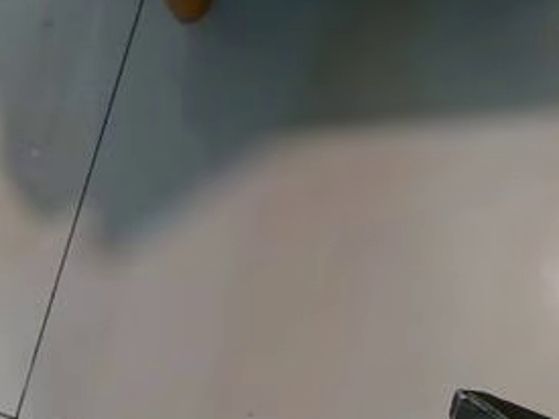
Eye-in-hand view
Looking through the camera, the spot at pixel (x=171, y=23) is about 89.5 cm away.
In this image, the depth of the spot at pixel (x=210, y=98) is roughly 86.6 cm.
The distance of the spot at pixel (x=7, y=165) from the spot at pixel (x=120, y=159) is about 13.9 cm.
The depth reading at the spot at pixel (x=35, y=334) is 82.9 cm.
